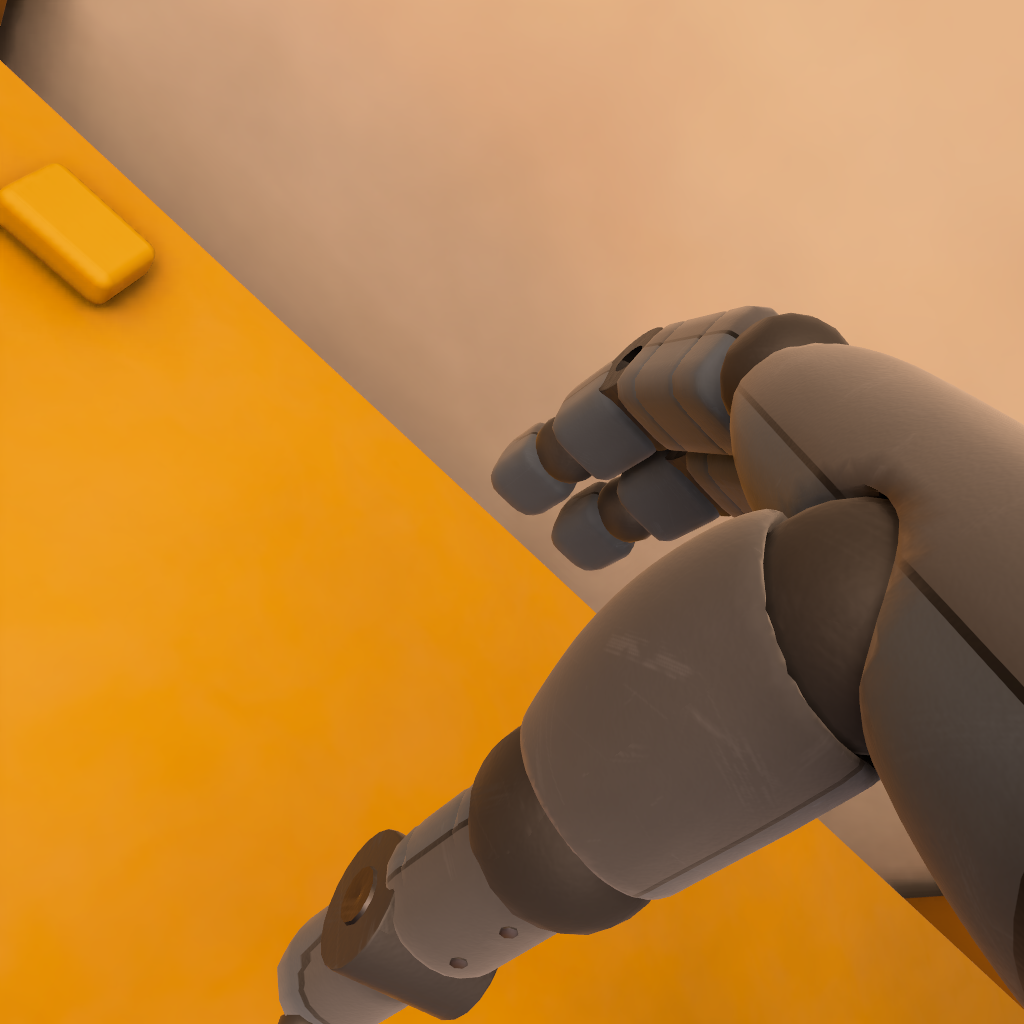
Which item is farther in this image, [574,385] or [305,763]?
[574,385]

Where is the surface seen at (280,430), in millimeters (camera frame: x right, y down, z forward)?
(-120, -42, 432)

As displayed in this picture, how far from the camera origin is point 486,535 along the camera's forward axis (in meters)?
0.496

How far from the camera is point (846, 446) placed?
0.261 feet

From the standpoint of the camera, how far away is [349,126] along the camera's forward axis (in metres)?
0.579

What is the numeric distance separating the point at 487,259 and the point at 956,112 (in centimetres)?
30.6

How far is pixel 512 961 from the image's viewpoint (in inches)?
15.66

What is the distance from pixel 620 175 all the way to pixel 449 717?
0.355 metres

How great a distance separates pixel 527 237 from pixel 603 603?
0.375m

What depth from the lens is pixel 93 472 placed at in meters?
0.362

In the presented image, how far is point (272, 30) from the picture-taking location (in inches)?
21.78

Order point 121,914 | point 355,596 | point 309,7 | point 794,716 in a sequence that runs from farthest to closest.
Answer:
1. point 309,7
2. point 355,596
3. point 121,914
4. point 794,716

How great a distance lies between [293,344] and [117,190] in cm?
11.4

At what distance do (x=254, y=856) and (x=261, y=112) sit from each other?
50.3cm

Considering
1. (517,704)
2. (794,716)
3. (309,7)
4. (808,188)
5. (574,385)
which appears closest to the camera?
(794,716)

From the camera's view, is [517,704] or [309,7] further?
[309,7]

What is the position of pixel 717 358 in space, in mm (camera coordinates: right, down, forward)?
(30, -22, 120)

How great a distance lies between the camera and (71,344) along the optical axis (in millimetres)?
378

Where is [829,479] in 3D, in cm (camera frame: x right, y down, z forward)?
(3.0, -0.3, 8.0)

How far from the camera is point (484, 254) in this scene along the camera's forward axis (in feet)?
1.996

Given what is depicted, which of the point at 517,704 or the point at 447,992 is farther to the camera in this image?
the point at 517,704

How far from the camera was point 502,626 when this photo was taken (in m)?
0.476

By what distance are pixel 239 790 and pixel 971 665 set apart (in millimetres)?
344
